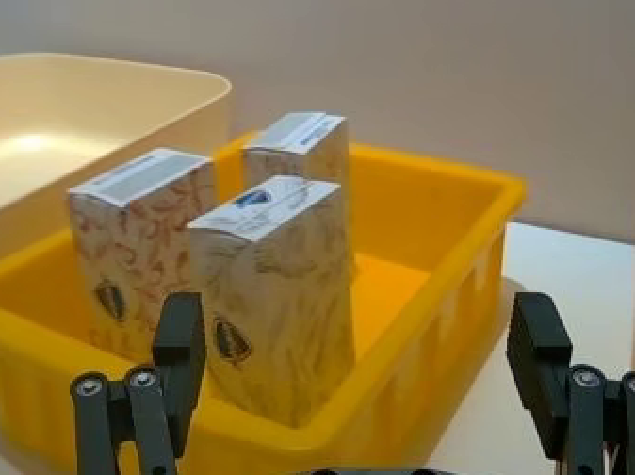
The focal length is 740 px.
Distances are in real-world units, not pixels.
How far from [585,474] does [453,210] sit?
29.1 cm

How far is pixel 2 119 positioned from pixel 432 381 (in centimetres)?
46.8

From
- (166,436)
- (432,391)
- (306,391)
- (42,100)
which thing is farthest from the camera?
(42,100)

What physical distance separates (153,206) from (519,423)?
0.624ft

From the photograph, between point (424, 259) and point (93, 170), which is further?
point (424, 259)

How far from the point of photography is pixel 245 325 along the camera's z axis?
29.0 centimetres

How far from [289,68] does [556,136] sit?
0.657ft

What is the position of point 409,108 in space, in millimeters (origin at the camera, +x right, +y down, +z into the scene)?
(65, -92, 521)

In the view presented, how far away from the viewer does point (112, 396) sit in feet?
0.498

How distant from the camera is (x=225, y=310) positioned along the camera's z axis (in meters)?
0.292

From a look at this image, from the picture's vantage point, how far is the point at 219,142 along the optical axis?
0.538m

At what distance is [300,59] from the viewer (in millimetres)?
542

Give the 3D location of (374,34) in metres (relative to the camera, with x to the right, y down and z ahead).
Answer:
(0.039, -0.142, 0.508)

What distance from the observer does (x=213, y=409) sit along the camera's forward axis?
243 mm

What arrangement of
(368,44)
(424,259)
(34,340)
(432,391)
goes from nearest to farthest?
(34,340) < (432,391) < (424,259) < (368,44)

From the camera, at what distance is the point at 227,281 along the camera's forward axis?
286 mm

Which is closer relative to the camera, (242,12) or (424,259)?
(424,259)

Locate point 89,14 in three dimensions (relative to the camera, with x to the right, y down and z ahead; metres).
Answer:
(-0.194, -0.190, 0.613)

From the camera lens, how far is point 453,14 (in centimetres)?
47.7

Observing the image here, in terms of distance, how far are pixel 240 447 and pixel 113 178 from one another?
147 mm

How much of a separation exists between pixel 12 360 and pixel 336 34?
33.3cm

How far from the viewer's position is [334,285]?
32.4 centimetres

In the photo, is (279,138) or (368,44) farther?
(368,44)
